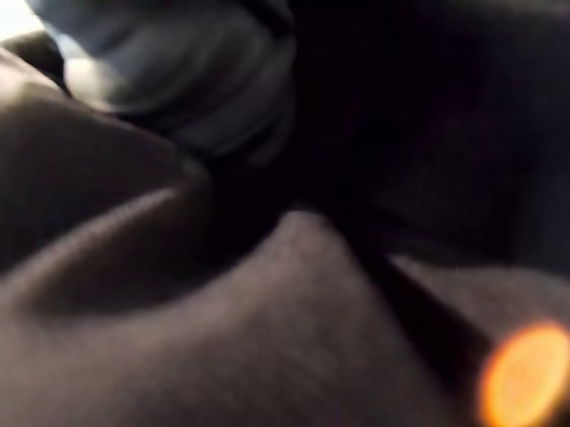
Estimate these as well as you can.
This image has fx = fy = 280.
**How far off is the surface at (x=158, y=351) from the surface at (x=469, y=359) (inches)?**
1.6in

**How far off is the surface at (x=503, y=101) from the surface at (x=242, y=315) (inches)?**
3.5in

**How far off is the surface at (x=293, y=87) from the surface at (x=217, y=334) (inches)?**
2.4in

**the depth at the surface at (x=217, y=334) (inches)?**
1.4in

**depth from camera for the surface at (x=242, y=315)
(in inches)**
1.5in

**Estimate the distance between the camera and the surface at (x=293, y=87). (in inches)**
2.8in

